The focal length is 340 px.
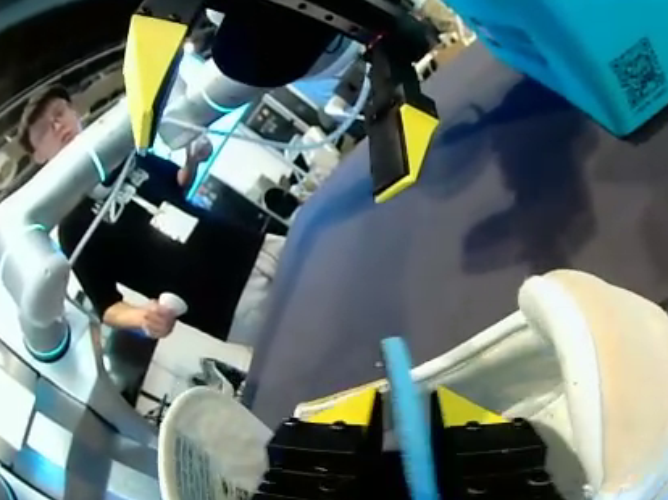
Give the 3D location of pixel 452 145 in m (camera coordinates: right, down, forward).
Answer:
(0.145, -0.134, 0.397)

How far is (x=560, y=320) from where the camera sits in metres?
0.054

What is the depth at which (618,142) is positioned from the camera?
175 mm

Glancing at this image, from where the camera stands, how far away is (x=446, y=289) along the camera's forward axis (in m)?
0.265

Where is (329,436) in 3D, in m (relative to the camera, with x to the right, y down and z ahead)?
(-0.003, 0.049, 0.080)

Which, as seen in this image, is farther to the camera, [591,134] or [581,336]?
[591,134]

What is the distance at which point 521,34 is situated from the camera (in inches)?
8.55

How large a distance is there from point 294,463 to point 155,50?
118 mm

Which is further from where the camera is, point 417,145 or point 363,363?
point 363,363

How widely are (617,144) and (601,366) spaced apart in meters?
0.232

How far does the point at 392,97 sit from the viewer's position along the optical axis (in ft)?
0.437

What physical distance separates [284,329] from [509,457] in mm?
503

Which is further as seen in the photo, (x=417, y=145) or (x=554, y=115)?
(x=554, y=115)

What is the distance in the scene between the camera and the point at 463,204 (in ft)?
1.013

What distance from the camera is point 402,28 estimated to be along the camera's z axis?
14.6 cm

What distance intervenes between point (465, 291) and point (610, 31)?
0.221 meters

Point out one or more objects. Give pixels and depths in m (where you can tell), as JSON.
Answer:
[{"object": "QR code", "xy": [630, 71], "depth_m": 0.137}, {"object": "insole", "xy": [412, 457]}]

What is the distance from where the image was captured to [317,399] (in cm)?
34.2
